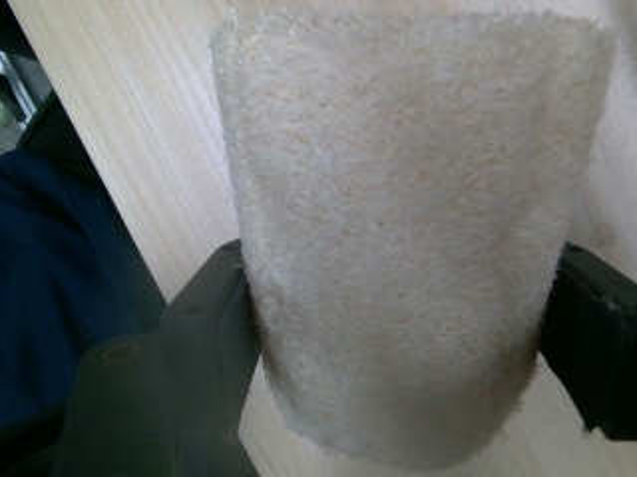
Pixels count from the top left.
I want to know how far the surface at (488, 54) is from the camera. approximately 4.7 cm
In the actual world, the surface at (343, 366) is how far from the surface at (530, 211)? approximately 3.8 cm
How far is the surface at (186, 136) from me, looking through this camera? approximately 15.7 cm
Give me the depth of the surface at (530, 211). approximately 5.8 cm
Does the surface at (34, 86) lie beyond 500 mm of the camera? yep
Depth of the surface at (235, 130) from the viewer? approximately 6.2 cm
